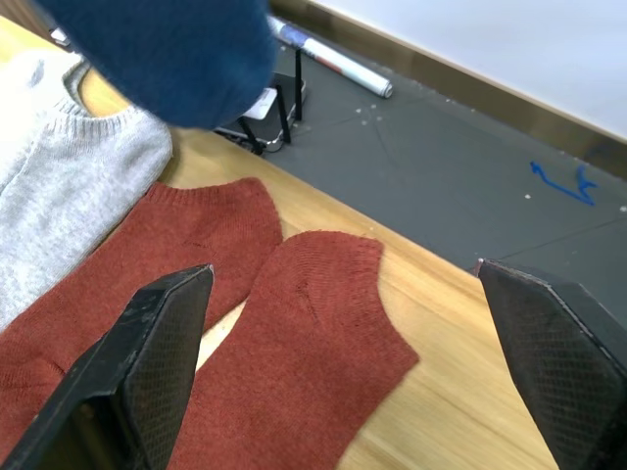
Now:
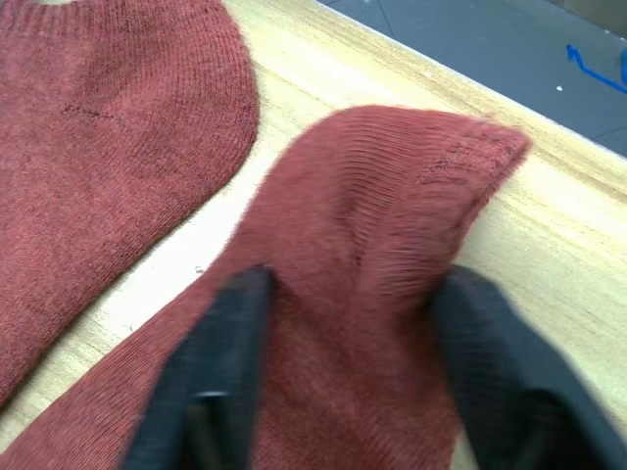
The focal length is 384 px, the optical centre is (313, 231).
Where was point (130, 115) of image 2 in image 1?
[218, 247]
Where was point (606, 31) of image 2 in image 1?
[562, 152]
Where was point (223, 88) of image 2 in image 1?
[265, 234]
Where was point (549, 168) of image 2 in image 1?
[430, 278]
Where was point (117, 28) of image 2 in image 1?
[213, 203]
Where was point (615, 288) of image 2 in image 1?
[465, 341]
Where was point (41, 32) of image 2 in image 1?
[174, 203]
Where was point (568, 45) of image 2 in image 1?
[532, 162]
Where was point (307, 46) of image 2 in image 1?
[308, 212]
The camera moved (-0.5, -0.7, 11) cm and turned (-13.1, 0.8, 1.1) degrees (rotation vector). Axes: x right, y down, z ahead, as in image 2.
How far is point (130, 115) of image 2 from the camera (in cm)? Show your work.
Match in image 1: (218, 247)
Lens distortion: small
With the camera's turn undone = (218, 247) rotated by (13.1, -0.8, -1.1) degrees = (210, 160)
Shift in x = 210 - 130 = 80 px
Pixels from centre = 210 - 313 = -103 px
Depth = (focal length · move right - pixels from centre · move ahead) / shift = (384 · (-0.5) - (-103) · 11) / 80 = (-192 - (-1133)) / 80 = 941 / 80 = 11.8 cm
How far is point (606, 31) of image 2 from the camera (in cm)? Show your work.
Match in image 1: (562, 152)
Lens distortion: small
With the camera's turn undone = (562, 152) rotated by (13.1, -0.8, -1.1) degrees = (571, 50)
Shift in x = 571 - 606 = -35 px
Pixels from centre = 571 - 313 = 258 px
Depth = (focal length · move right - pixels from centre · move ahead) / shift = (384 · (-0.5) - 258 · 11) / (-35) = (-192 - 2838) / (-35) = -3030 / (-35) = 86.6 cm
